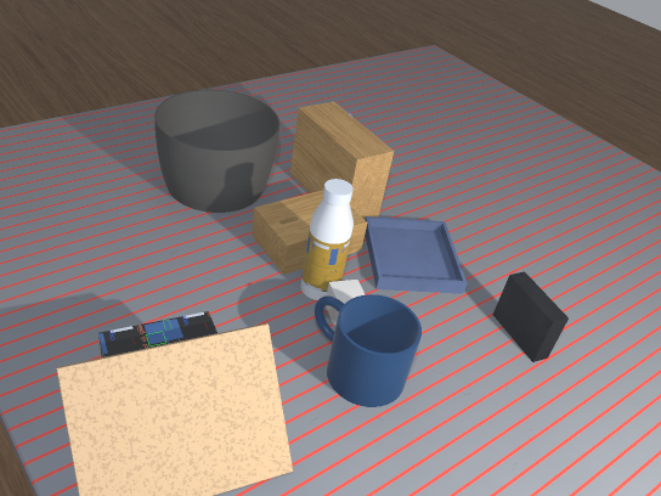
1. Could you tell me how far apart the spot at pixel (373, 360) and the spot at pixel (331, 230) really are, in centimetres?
15.6cm.
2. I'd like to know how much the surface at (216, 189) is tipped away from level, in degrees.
81°.
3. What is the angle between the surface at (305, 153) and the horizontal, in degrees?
90°.
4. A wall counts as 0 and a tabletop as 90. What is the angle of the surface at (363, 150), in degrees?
90°.
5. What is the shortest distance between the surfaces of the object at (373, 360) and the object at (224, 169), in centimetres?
22.0cm.
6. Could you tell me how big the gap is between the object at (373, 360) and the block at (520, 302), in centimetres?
14.8cm.
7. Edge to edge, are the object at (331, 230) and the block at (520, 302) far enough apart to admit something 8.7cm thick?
Yes.
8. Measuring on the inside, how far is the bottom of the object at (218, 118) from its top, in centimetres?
9.4cm.
